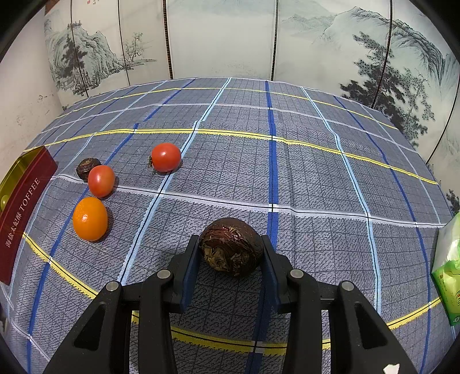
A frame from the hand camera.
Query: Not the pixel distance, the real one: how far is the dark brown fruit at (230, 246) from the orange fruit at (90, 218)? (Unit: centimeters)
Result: Roughly 11.3 cm
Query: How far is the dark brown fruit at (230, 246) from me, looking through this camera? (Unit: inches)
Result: Roughly 3.6 in
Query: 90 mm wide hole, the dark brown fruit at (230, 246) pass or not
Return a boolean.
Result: True
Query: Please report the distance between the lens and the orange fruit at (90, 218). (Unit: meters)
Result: Roughly 0.108 m
